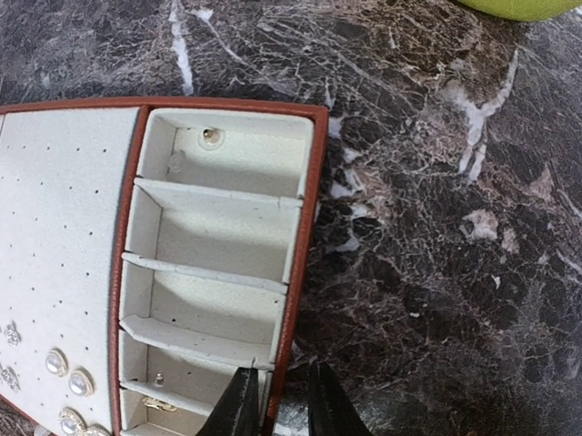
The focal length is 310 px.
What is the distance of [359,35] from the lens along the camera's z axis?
10.7 centimetres

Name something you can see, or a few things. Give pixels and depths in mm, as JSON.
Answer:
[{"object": "small pin", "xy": [211, 136], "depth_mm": 105}]

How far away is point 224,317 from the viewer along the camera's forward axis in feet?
0.335

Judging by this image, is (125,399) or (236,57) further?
(236,57)

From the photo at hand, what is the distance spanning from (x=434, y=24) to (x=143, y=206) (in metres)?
0.135

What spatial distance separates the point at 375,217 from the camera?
10.4 cm

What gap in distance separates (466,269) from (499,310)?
0.079ft

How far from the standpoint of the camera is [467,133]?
10.0 centimetres

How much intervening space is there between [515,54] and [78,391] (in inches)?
9.02

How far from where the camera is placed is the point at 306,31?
0.109 meters

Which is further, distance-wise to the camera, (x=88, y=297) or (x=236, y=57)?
(x=236, y=57)

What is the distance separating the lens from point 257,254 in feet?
0.338

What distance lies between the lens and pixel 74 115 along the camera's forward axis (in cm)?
9.7

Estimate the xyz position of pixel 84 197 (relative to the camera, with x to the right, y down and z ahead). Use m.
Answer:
(-0.070, -0.007, 0.094)

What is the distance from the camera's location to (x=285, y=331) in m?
0.086

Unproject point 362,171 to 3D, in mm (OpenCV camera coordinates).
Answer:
(28, -17, 105)

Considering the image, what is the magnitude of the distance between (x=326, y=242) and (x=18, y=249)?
127 millimetres
